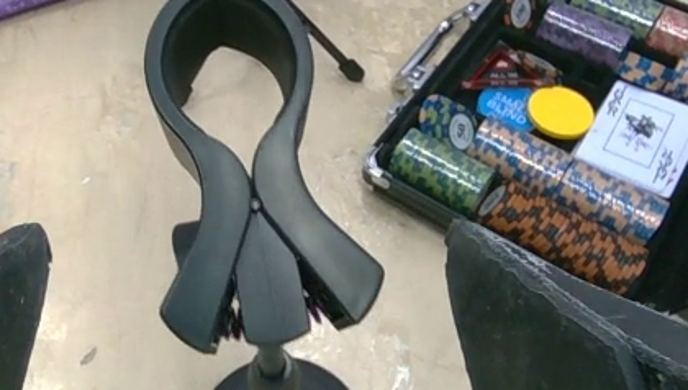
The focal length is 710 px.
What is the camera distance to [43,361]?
470mm

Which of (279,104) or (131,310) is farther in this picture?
(279,104)

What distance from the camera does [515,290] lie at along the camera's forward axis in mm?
117

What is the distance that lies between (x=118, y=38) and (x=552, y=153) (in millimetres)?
390

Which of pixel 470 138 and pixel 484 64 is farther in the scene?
pixel 484 64

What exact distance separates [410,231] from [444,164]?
58 millimetres

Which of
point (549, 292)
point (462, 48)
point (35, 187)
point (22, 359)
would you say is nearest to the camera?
point (549, 292)

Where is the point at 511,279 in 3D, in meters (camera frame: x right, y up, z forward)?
(0.026, -0.013, 0.118)

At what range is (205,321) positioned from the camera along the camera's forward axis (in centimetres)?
18.6

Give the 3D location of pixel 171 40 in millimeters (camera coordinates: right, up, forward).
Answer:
(-46, 41, 182)

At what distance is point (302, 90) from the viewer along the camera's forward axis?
0.18 meters

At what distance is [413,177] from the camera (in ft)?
1.73

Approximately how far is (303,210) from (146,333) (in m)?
0.35

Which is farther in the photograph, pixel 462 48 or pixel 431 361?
pixel 462 48

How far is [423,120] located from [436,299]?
135 millimetres

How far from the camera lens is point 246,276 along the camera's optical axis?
0.17 m

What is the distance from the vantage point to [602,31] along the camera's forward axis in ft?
1.97

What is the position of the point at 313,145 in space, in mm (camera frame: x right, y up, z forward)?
(-26, 41, 583)

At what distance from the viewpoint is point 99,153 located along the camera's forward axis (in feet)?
1.86

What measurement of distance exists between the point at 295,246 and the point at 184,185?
0.40 meters

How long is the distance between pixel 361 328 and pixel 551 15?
0.31 meters

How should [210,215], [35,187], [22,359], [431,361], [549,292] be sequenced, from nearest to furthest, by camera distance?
[549,292] < [22,359] < [210,215] < [431,361] < [35,187]

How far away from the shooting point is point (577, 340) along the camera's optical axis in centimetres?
9.7
